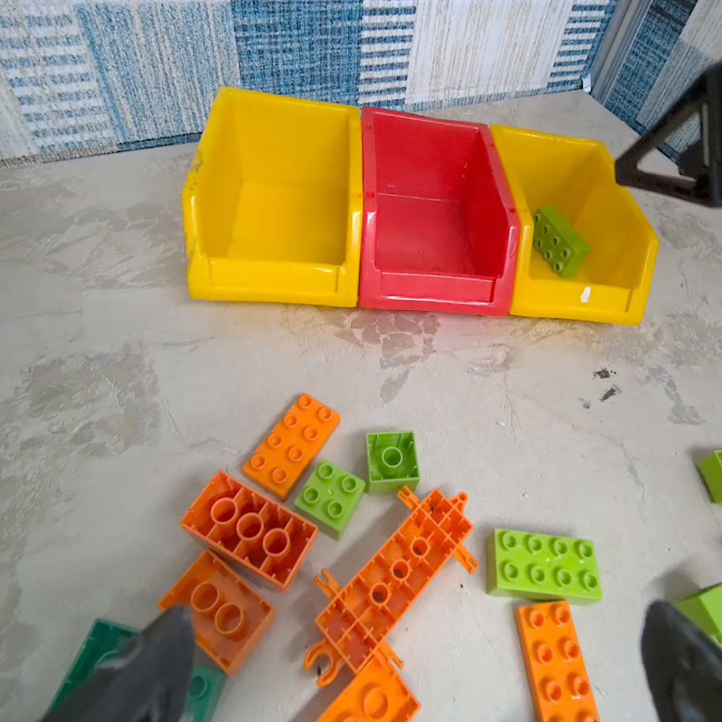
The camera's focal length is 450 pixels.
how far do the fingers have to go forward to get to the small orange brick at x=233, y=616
roughly 3.6 inches
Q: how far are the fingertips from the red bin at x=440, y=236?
roughly 15.3 inches
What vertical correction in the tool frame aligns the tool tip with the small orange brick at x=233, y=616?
down by 4.8 inches
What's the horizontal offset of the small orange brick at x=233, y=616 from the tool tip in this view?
left by 3.6 inches
